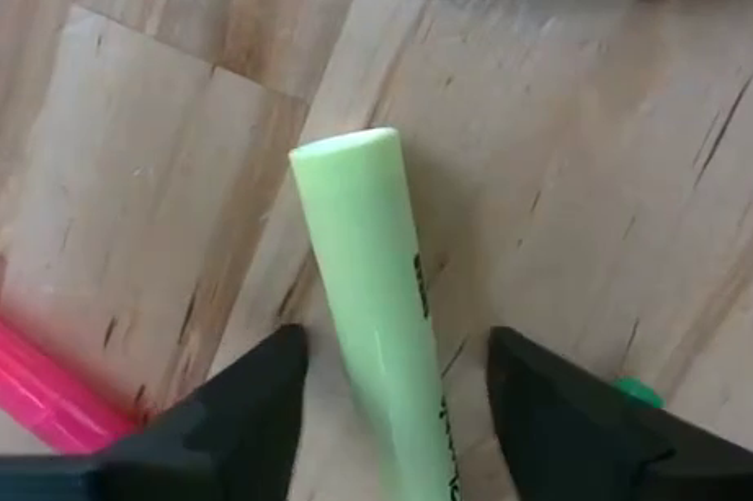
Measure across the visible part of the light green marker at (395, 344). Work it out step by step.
Actual size ≈ 1.4 cm
Endpoints: (343, 354), (433, 337)
Size in the image = √((433 - 343)² + (354 - 337)²) = 92 px
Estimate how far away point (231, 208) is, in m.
0.09
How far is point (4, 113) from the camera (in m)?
0.08
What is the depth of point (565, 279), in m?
0.09
